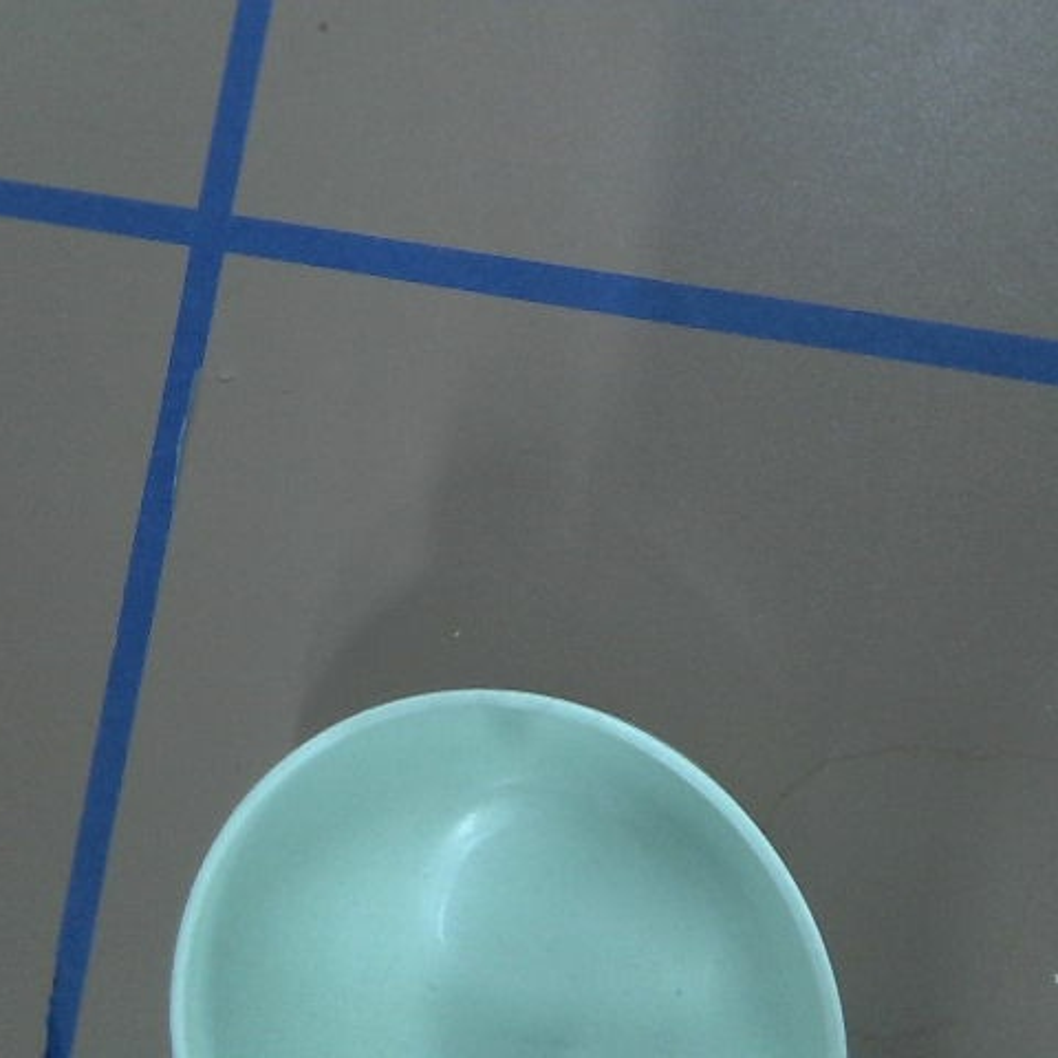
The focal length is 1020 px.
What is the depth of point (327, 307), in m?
0.265
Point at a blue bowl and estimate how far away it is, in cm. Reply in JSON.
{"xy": [474, 871], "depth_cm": 25.0}
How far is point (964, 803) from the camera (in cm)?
23.7
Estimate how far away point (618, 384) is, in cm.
25.2
